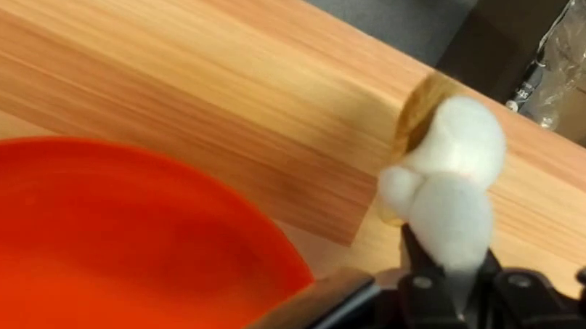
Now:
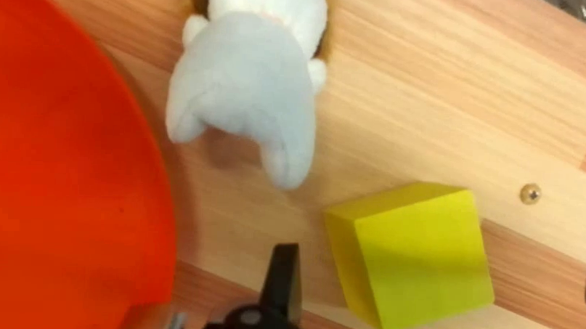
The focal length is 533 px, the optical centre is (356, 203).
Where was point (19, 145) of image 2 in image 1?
[191, 301]
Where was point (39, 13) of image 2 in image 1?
[223, 200]
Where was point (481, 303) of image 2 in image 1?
out of view
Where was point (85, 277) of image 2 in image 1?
out of view
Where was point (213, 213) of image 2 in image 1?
out of view
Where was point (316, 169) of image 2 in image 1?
hidden
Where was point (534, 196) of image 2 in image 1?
out of view
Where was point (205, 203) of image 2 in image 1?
out of view
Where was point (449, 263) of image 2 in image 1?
out of view
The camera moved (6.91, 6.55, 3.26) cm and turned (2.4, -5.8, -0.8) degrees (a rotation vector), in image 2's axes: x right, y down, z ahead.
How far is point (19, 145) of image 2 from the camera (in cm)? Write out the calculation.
Same point in image 1: (191, 301)
Lens distortion: small
With the camera's turn undone = (191, 301) rotated by (-2.4, 5.8, 0.8) degrees = (246, 320)
Shift in x = 246 - 19 = 227 px
Pixels from centre = 246 - 356 = -110 px
Depth = (focal length · move right - pixels from centre · move ahead) / shift = (533 · 6.91 - (-110) · 3.26) / 227 = (3683.03 - (-358.6)) / 227 = 4041.63 / 227 = 17.8 cm
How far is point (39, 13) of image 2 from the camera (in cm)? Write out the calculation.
Same point in image 1: (223, 200)
Lens distortion: small
With the camera's turn undone = (223, 200) rotated by (-2.4, 5.8, 0.8) degrees = (279, 221)
Shift in x = 279 - 39 = 240 px
Pixels from centre = 279 - 356 = -77 px
Depth = (focal length · move right - pixels from centre · move ahead) / shift = (533 · 6.91 - (-77) · 3.26) / 240 = (3683.03 - (-251.02)) / 240 = 3934.05 / 240 = 16.4 cm
